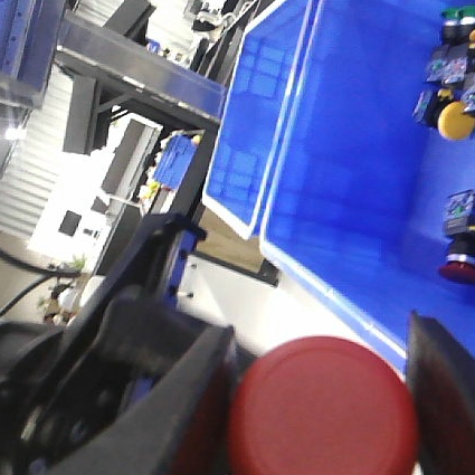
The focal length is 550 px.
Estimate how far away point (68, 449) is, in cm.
17.4
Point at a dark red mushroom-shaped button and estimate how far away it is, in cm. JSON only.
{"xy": [323, 420], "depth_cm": 10.3}
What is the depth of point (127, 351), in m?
0.17
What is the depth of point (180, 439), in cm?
7.5
